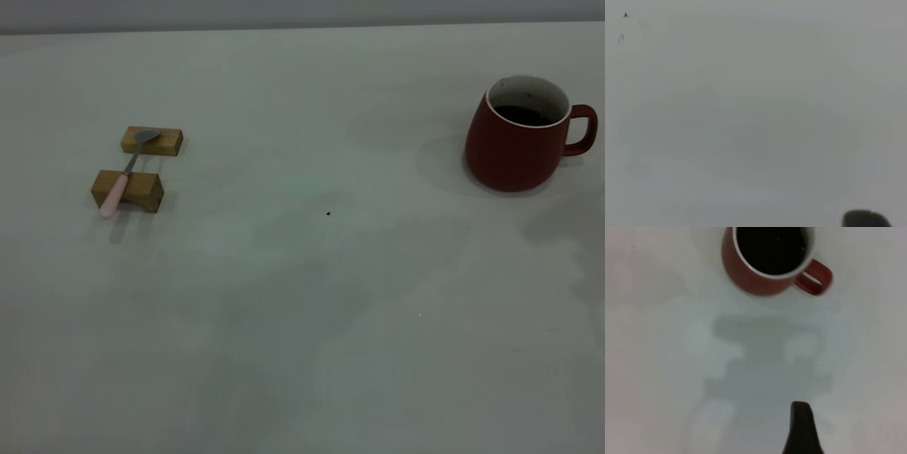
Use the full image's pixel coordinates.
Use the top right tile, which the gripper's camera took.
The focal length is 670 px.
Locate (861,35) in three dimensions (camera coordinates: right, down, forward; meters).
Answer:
(0.085, -0.063, 0.542)

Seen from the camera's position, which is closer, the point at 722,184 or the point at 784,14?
the point at 722,184

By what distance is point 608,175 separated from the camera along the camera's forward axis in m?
0.484

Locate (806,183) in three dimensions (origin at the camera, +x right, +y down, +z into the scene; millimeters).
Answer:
(37, 51, 488)

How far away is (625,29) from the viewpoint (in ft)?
1.758

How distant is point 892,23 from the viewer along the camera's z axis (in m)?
0.548

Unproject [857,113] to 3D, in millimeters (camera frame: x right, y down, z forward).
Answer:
(77, 0, 513)

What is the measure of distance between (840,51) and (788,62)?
0.043 meters

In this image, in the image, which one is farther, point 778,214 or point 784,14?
point 784,14

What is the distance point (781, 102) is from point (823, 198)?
0.081 m

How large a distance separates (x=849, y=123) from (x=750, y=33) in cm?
10.9

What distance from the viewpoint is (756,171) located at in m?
0.490

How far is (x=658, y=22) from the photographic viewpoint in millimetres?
540

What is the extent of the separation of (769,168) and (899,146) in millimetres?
99

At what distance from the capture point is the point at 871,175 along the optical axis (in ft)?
1.619

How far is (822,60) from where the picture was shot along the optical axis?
20.91 inches

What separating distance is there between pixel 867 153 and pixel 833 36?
0.334ft

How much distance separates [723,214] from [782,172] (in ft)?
0.175

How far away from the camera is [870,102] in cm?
51.8

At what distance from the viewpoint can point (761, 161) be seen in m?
0.494
